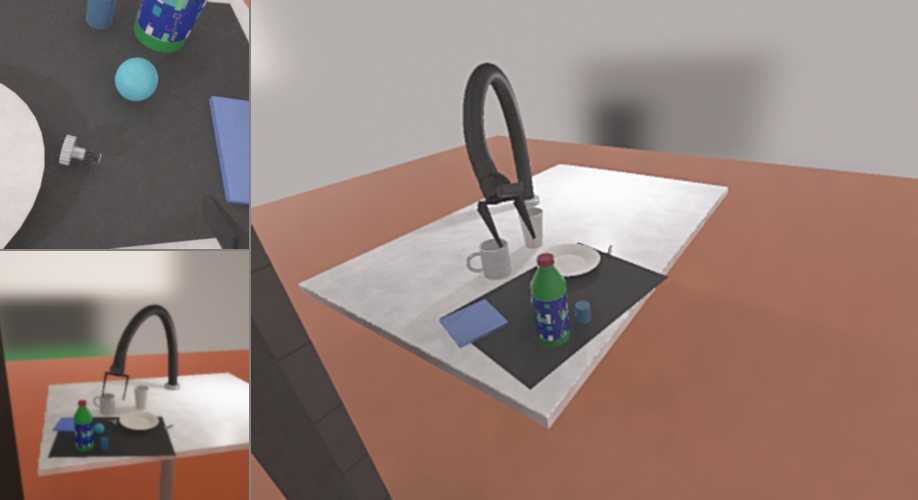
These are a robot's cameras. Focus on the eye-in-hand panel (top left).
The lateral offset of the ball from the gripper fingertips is 0.029 m right.
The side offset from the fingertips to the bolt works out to 0.021 m left.
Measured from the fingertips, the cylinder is 0.226 m away.
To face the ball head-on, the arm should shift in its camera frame up.
